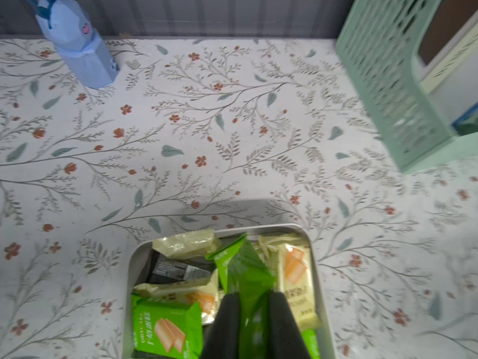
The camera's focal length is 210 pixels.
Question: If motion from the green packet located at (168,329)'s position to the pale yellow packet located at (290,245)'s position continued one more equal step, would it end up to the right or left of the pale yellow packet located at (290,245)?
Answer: right

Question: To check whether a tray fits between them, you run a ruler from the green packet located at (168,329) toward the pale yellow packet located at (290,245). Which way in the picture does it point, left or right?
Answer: right

